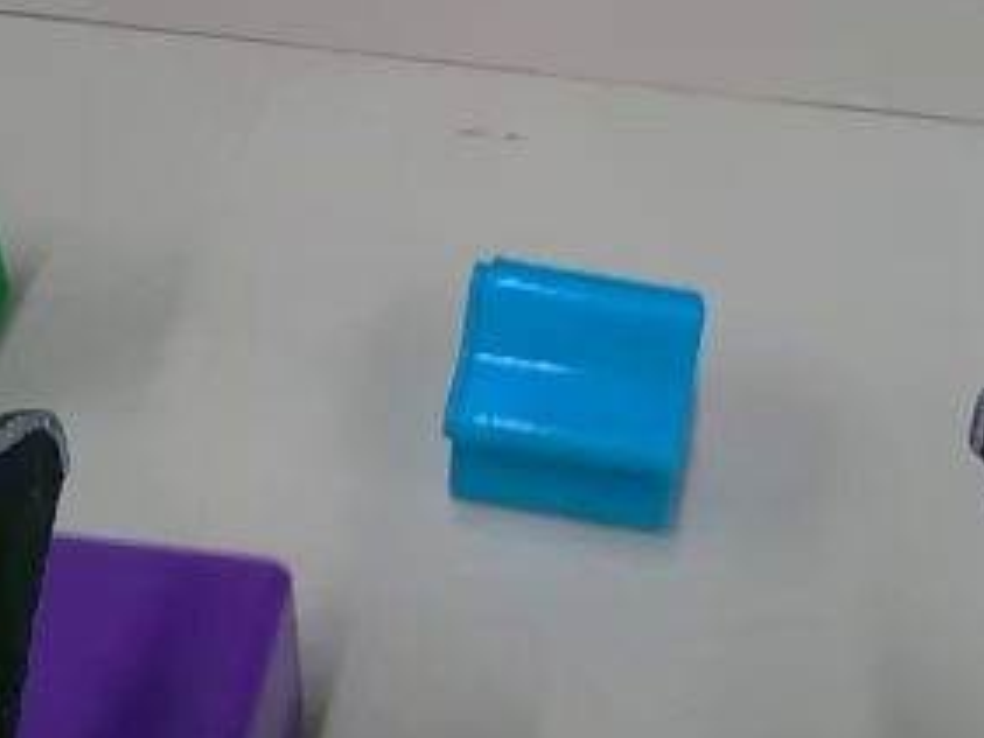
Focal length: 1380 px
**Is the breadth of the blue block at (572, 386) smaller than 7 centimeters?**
yes

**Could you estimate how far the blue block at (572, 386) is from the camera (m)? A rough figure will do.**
0.18 meters

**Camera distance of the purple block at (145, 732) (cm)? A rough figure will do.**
13 centimeters

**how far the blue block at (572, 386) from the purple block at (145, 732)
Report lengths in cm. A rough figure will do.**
7 centimeters

